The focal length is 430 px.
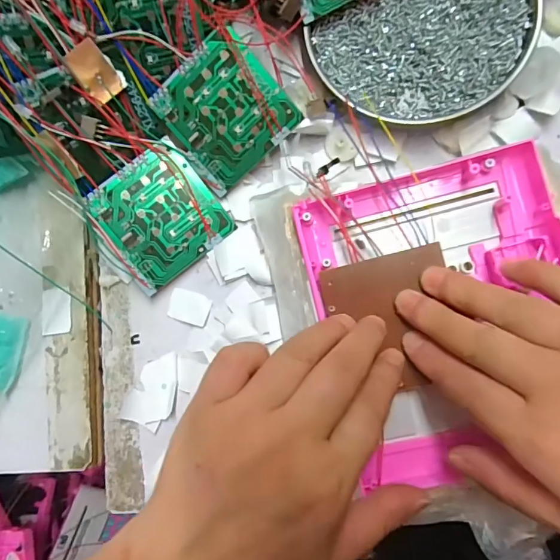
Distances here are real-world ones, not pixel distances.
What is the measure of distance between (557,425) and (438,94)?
8.14 inches

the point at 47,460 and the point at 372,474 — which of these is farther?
the point at 47,460

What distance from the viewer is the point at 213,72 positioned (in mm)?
261

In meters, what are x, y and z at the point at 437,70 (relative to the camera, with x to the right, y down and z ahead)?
(0.099, -0.133, 0.273)

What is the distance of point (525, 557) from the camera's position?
0.216 metres

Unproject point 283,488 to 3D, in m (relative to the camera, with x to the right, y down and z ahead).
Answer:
(0.001, 0.080, 0.166)

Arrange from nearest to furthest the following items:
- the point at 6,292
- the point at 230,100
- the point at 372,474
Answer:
1. the point at 372,474
2. the point at 230,100
3. the point at 6,292

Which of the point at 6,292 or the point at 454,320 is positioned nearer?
the point at 454,320

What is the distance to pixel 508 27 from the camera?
261mm

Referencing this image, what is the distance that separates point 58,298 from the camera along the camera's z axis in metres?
0.285

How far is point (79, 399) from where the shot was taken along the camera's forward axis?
278 millimetres

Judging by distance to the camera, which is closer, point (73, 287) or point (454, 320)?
point (454, 320)

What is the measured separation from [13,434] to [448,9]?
39.3 cm

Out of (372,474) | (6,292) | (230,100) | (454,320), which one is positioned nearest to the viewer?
(454,320)

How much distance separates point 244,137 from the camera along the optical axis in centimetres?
27.2

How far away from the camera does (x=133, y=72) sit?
257mm

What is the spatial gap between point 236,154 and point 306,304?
4.24 inches

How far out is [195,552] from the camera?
164 millimetres

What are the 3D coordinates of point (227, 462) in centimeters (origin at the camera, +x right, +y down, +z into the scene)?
(-2.1, 7.2, 17.1)

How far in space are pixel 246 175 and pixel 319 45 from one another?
0.310ft

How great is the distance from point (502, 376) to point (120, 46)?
0.266 m

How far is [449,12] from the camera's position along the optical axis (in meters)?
0.273

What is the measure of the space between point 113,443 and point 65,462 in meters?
0.030
